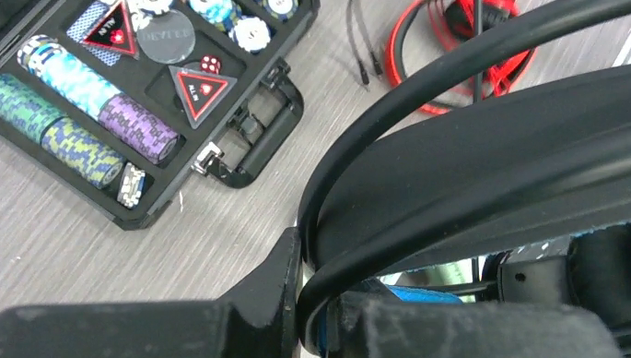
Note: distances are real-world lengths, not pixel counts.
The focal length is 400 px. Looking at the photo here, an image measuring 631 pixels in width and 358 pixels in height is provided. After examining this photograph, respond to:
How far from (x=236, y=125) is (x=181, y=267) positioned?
0.170 meters

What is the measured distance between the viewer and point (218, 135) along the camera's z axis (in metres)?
0.429

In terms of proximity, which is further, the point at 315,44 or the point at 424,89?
the point at 315,44

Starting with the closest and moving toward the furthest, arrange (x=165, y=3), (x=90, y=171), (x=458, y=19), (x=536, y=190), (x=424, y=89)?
(x=536, y=190) → (x=424, y=89) → (x=90, y=171) → (x=165, y=3) → (x=458, y=19)

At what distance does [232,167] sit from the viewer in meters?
0.470

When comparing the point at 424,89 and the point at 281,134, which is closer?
the point at 424,89

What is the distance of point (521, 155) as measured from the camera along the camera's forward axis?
0.260ft

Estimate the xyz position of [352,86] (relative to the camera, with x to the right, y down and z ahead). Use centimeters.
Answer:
(4.7, -11.8, 51.0)

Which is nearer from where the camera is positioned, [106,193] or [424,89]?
[424,89]

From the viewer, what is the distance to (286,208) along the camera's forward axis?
1.559 feet

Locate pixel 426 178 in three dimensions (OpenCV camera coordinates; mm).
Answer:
(25, 0, 90)

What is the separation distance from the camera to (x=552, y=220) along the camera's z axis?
7.1cm

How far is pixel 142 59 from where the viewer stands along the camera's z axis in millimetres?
418

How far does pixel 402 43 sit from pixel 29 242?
47.9cm

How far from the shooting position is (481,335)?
34mm

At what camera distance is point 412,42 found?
1.734 ft

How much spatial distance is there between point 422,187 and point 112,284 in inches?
17.22

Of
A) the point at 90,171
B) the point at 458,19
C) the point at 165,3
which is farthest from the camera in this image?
the point at 458,19

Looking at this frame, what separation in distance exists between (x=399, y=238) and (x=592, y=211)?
3.4 cm

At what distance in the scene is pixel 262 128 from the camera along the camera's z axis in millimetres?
468

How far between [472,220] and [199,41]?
16.78 inches

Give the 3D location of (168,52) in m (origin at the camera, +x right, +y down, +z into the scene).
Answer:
(-0.153, -0.132, 0.417)

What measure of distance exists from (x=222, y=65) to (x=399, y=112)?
1.271 feet
